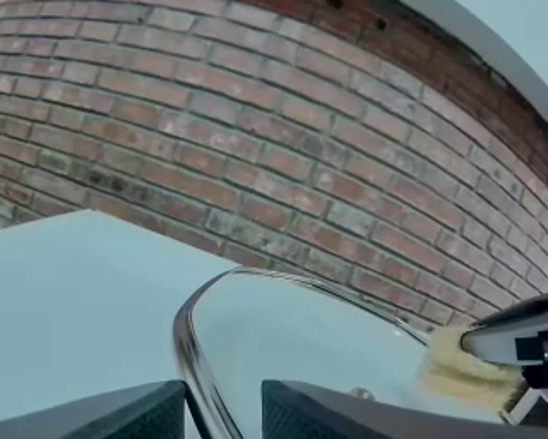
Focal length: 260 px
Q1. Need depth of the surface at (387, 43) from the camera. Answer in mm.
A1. Roughly 558 mm

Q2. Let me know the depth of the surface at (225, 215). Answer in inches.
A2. Roughly 22.4 in

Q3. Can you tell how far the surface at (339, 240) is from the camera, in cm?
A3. Roughly 60.2 cm

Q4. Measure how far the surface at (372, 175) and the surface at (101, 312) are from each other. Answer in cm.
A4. Roughly 58.1 cm

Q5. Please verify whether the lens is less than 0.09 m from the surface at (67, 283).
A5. No

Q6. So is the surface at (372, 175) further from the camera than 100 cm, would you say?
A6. No

